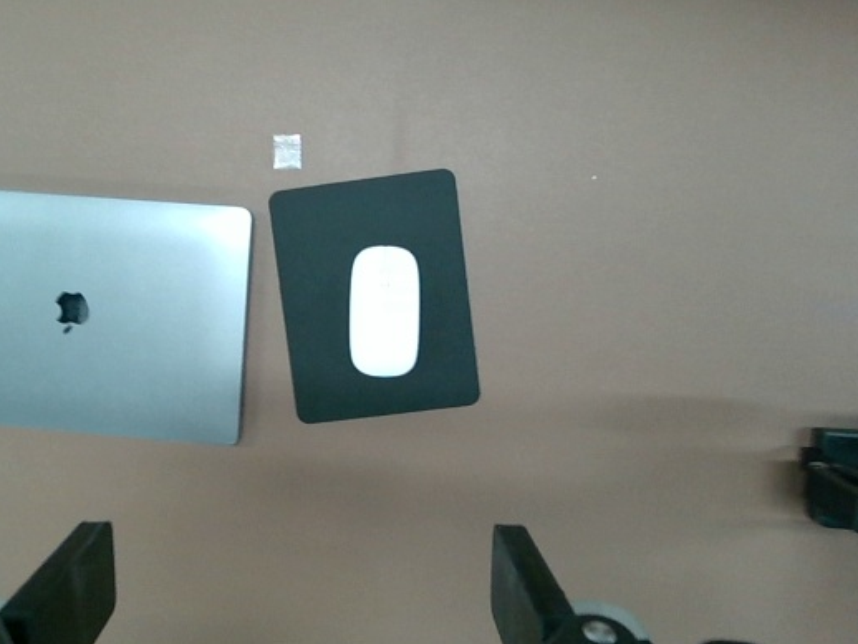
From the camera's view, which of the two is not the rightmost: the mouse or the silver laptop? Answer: The silver laptop.
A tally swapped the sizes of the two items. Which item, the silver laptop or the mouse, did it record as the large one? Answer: The mouse.
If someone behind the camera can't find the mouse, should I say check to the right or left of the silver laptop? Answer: Right.
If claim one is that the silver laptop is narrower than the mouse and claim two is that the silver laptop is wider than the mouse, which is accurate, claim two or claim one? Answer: Claim two.
